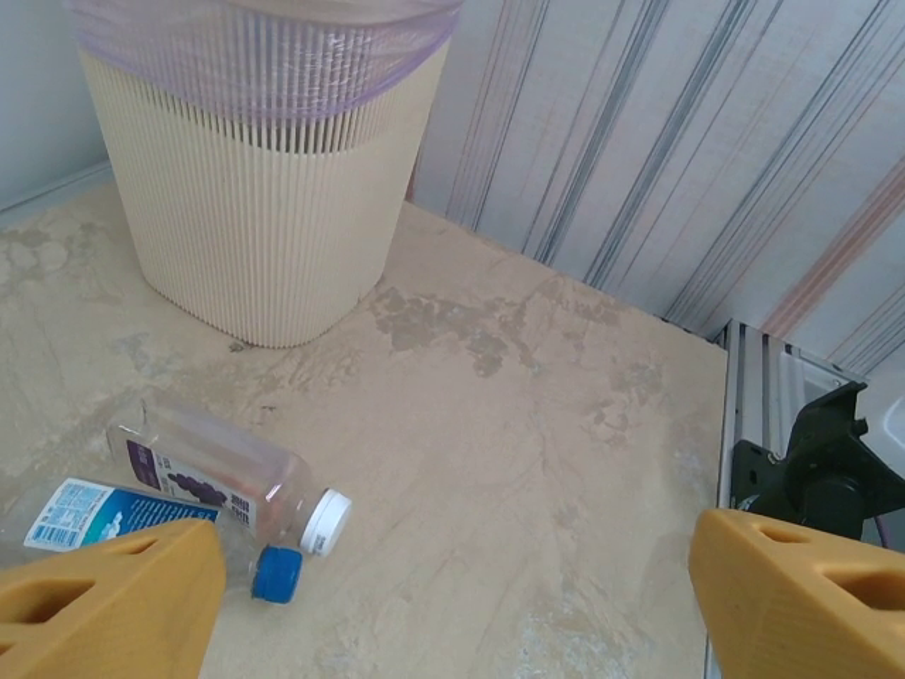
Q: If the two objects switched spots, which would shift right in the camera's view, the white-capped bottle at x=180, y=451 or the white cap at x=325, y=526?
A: the white-capped bottle
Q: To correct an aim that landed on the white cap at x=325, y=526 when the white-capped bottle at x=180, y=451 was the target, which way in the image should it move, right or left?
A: left
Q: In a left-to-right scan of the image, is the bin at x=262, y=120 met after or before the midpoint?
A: before
